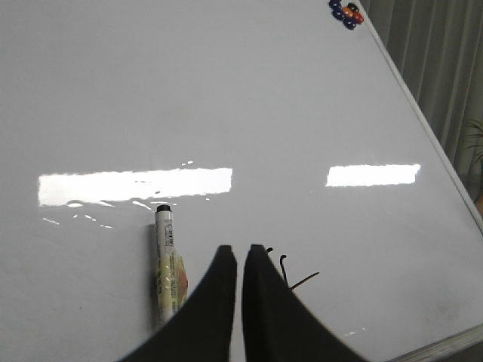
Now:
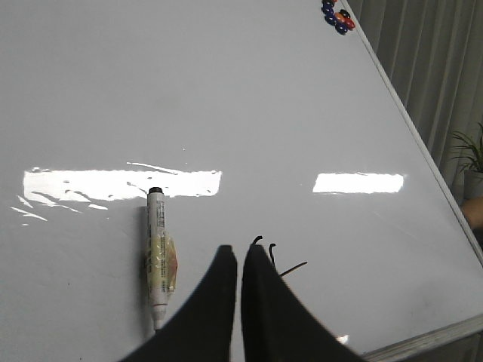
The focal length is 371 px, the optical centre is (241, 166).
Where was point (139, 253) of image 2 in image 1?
[149, 272]
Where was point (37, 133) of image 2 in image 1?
[43, 155]
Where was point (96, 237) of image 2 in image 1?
[105, 258]
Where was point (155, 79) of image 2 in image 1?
[159, 91]
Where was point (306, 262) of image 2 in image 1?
[317, 273]
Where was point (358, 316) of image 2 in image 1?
[373, 325]
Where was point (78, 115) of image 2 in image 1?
[83, 134]
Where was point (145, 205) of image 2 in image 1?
[153, 223]
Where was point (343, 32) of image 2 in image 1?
[352, 27]
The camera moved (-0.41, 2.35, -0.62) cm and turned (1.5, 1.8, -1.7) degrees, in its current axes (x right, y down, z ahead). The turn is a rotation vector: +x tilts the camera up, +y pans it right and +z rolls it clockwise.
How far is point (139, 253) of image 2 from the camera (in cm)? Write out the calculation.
In image 1: (149, 272)
Lens distortion: small
With the camera's turn undone = (149, 272) rotated by (-1.5, -1.8, 1.7) degrees = (132, 281)
Disparity in y = 281 - 253 = 28 px
Pixels from centre = 281 - 166 = 115 px
Depth = (focal length * move down - pixels from centre * move ahead) / disparity = (371 * 2.35 - 115 * (-0.62)) / 28 = (871.85 - (-71.3)) / 28 = 943.15 / 28 = 33.7 cm
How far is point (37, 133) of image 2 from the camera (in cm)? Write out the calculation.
In image 1: (43, 155)
Lens distortion: small
With the camera's turn undone = (43, 155) rotated by (-1.5, -1.8, 1.7) degrees = (28, 158)
Disparity in y = 158 - 133 = 25 px
Pixels from centre = 158 - 166 = -8 px
Depth = (focal length * move down - pixels from centre * move ahead) / disparity = (371 * 2.35 - (-8) * (-0.62)) / 25 = (871.85 - 4.96) / 25 = 866.89 / 25 = 34.7 cm
